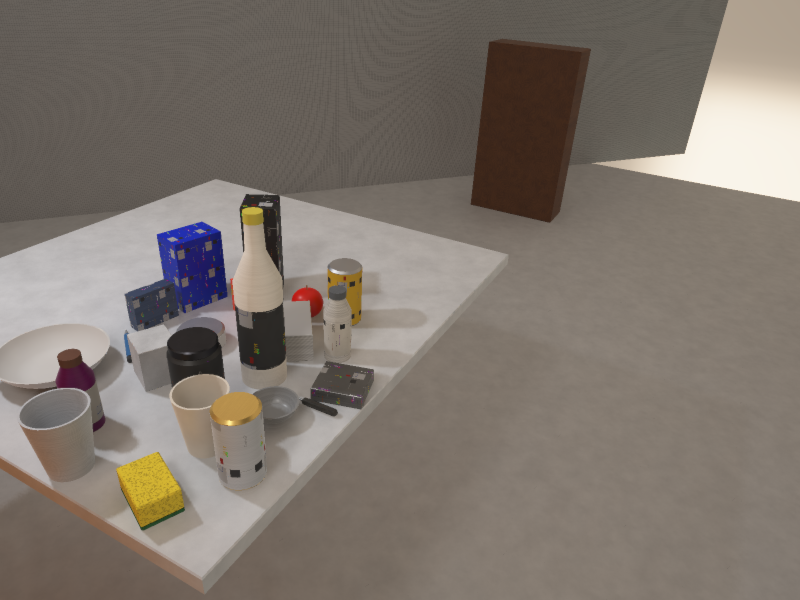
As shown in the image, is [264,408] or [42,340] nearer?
[264,408]

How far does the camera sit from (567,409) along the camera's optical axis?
222.4 cm

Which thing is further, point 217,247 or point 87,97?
point 87,97

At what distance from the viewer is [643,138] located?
5.12 m

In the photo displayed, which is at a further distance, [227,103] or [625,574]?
[227,103]

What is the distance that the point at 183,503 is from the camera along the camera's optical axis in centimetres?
77.8

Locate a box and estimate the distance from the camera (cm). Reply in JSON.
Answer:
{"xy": [151, 304], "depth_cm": 113.6}

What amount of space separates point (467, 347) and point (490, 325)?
0.720ft

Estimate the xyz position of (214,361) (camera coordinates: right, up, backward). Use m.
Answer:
(-0.272, -0.090, -0.890)

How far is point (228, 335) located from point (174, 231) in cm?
23.4

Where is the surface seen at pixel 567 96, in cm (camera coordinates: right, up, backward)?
(95.1, 115.5, -344.2)

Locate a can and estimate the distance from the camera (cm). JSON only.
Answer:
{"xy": [239, 440], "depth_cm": 77.2}

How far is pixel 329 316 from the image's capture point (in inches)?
40.89

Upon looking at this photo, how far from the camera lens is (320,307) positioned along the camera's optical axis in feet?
3.92

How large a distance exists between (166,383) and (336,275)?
0.35 meters

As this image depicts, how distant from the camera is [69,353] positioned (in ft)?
2.81

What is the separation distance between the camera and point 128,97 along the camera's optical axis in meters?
3.37

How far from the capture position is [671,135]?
5.24 m

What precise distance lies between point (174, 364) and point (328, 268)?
364 mm
